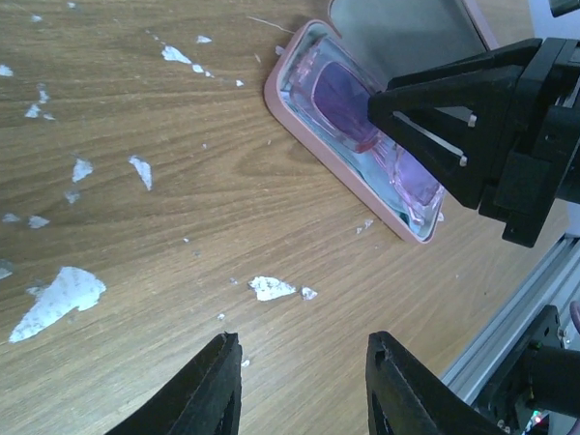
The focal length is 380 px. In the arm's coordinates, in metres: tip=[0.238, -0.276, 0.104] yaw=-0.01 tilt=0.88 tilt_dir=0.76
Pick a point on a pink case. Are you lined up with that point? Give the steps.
Pink case: pixel (434, 24)
Spot straight below the gripper: (164, 321)
Error right in the picture ≈ 0.117 m
Error up in the picture ≈ 0.154 m
Picture right, in the arm's axes = (cos(yaw), sin(yaw)) = (cos(-0.01), sin(-0.01)) = (1.000, -0.010)
Picture up, in the arm's axes = (-sin(yaw), cos(yaw)) = (0.010, 1.000)
Move = error right · picture right + error up · picture up = 0.117 · (1.000, -0.010) + 0.154 · (0.010, 1.000) = (0.119, 0.153) m
Goal = tip + move = (0.238, -0.276) + (0.119, 0.153) = (0.357, -0.123) m
Length of the move = √(0.119² + 0.153²) = 0.194 m
Lined up (within 0.02 m)? 0.194 ≥ 0.02, so no
